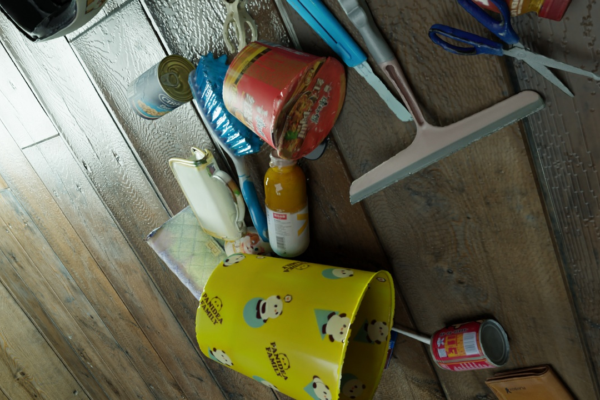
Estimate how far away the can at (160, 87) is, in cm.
82.4
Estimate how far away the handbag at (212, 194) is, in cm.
87.3
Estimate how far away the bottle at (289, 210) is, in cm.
80.5
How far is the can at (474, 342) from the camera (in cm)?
74.6
